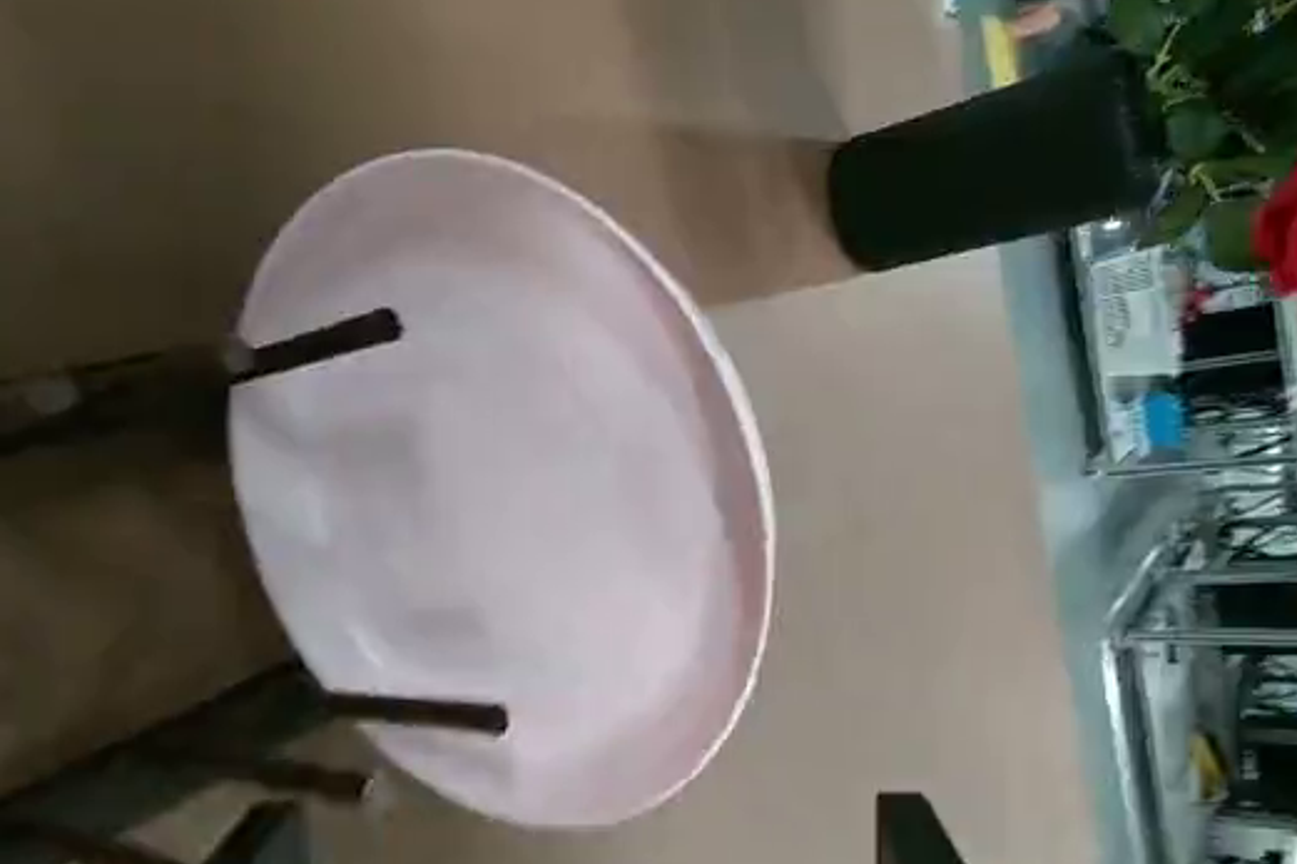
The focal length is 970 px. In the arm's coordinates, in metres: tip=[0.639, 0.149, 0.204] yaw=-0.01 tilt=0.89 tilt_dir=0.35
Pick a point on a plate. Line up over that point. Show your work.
Plate: pixel (511, 504)
Going straight down, the gripper lands at: (122, 723)
Offset right in the picture: about 0.054 m
Offset up in the picture: about 0.061 m
Picture right, in the arm's axes = (cos(yaw), sin(yaw)) = (cos(-0.01), sin(-0.01)) = (1.000, -0.010)
Picture up, in the arm's axes = (-sin(yaw), cos(yaw)) = (0.010, 1.000)
Move = offset right * picture right + offset up * picture up = 0.054 * (1.000, -0.010) + 0.061 * (0.010, 1.000) = (0.055, 0.060) m
New position = tip + move = (0.639, 0.149) + (0.055, 0.060) = (0.694, 0.209) m
Length of the move = sqrt(0.055^2 + 0.060^2) = 0.081 m
Lined up already (within 0.02 m)? 0.081 >= 0.02, so no
